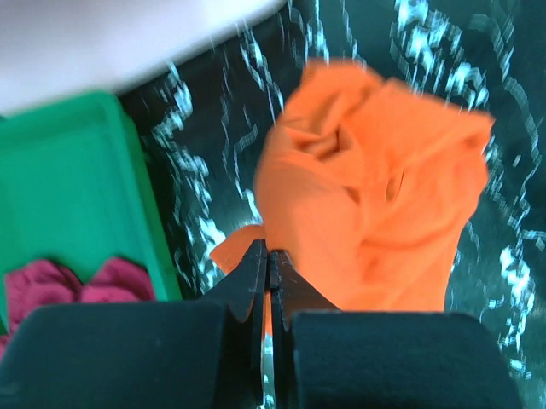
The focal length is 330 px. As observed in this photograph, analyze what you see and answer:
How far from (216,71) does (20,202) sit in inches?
10.53

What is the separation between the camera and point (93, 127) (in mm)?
358

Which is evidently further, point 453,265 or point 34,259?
point 34,259

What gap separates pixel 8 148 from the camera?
0.359m

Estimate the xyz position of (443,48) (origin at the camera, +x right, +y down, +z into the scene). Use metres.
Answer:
(0.168, -0.158, 0.328)

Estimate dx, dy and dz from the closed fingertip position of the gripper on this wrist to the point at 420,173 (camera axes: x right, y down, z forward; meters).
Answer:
(0.140, -0.052, 0.163)

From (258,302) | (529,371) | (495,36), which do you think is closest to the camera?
(258,302)

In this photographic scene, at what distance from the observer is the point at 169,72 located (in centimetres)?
35.2

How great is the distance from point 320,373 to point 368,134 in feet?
0.988

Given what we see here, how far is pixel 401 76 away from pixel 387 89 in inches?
1.57

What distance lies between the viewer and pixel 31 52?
33.2 cm

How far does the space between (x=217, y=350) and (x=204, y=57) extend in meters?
0.364

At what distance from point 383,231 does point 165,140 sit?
0.800 feet

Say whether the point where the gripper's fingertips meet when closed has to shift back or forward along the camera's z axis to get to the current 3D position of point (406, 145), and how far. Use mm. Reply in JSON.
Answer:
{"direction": "forward", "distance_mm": 158}

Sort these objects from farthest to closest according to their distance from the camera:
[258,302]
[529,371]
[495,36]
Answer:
[529,371], [495,36], [258,302]

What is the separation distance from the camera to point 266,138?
1.144 ft

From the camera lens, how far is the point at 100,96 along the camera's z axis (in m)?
0.296

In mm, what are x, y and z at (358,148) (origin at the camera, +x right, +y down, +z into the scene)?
(77, -54, 302)

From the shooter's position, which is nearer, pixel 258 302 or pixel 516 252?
pixel 258 302

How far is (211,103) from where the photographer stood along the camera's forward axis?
0.351 m

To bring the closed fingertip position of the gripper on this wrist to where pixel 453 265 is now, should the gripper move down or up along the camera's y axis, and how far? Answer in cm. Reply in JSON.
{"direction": "down", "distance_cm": 4.1}

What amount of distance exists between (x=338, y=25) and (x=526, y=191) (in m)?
0.254

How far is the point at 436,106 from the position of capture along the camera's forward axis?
1.004ft

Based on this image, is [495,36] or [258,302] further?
[495,36]

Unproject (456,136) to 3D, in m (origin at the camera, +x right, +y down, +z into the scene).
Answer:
(0.170, -0.066, 0.306)

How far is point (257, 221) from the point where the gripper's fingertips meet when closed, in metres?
0.209

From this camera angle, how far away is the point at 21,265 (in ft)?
1.248
